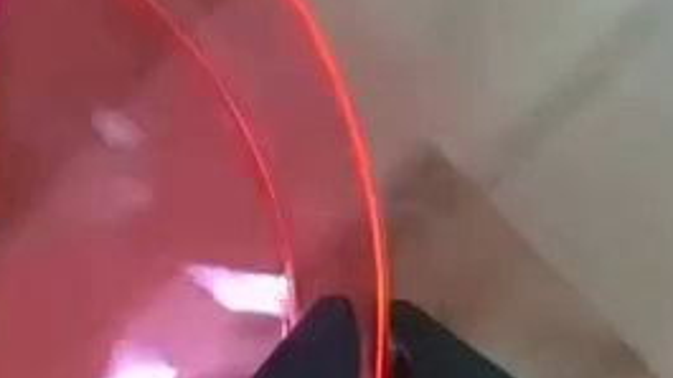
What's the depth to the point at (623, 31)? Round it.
10 cm
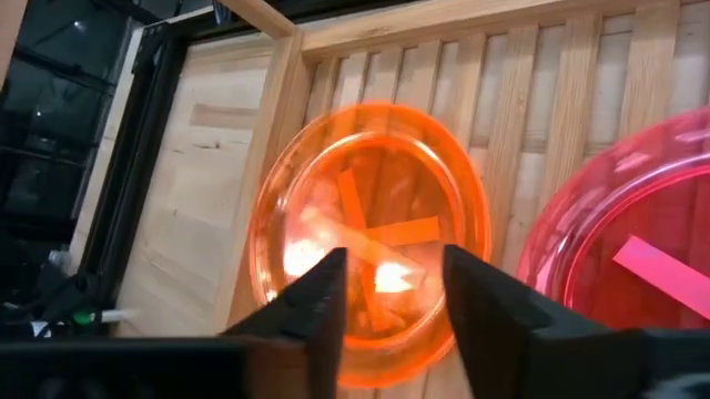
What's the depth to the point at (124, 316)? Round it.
38 cm
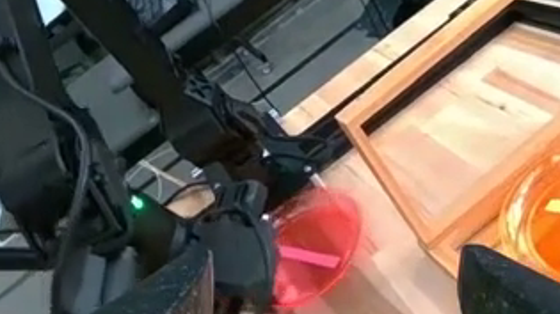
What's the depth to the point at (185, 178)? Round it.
89 cm
